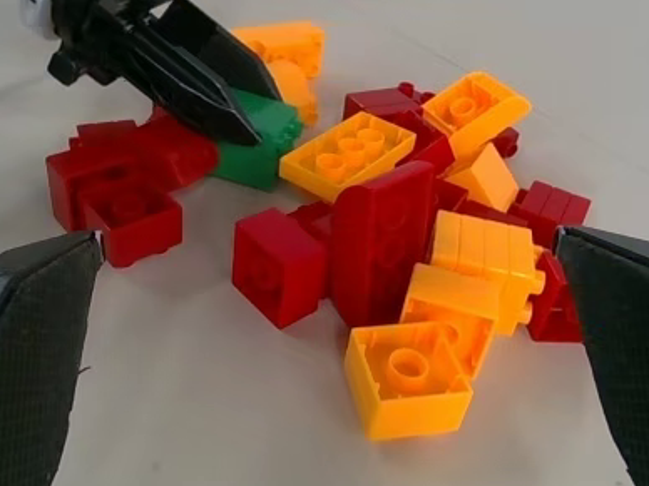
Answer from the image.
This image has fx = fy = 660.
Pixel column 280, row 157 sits 29 centimeters from the camera.
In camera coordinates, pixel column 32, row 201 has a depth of 29 centimeters.
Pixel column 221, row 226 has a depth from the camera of 29 centimeters.
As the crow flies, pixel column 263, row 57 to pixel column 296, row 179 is 11 centimeters.
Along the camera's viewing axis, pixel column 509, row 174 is 31 centimeters out.
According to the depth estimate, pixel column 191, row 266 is 27 centimeters from the camera.
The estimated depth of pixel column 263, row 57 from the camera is 36 centimeters.
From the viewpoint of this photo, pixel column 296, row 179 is 28 centimeters away.
